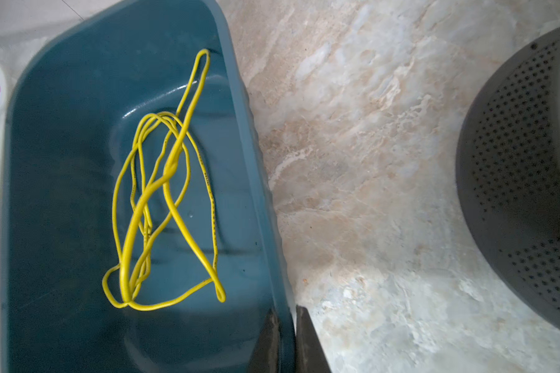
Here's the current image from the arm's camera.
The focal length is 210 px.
Operator: How far to the left or right of where the gripper is pointing is the blue bin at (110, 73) in inches? Round it.
Robot: Roughly 5 inches left.
Operator: How far to the left or right of where the gripper is pointing is the dark grey perforated spool at (534, 241) in inches? Round it.
Robot: Roughly 6 inches right.
Operator: How far away along the pointing direction is the blue bin from the gripper fingertips in inches? Round it.
Robot: Still 5 inches.
Operator: The blue bin relative to the end effector axis, up/down, as seen from the wrist camera in inches? Round it.
Robot: Shift 4 inches up to line up.
Operator: Range to the dark grey perforated spool at (534, 241) in inches? Round it.
Robot: About 5 inches.
